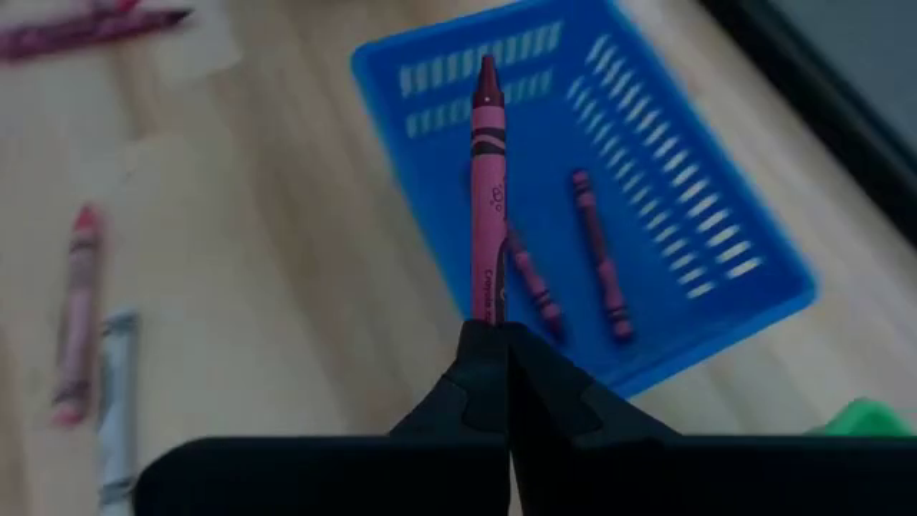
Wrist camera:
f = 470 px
Question: Compute the lateral displacement of the blue basket located at x=674, y=230 from the center of the fingertips. [cm] Roughly is fine.
Answer: right by 8 cm

Question: How far in front of the tool tip does the blue basket located at x=674, y=230 sit along the tool axis, ignoring sideways offset? [cm] Roughly is fine.
Answer: 10 cm

Question: I need to point straight at the magenta crayon located at x=486, y=187. How much left/right, how much up/down? [cm] Roughly is fine.
Answer: left by 0 cm, then up by 3 cm

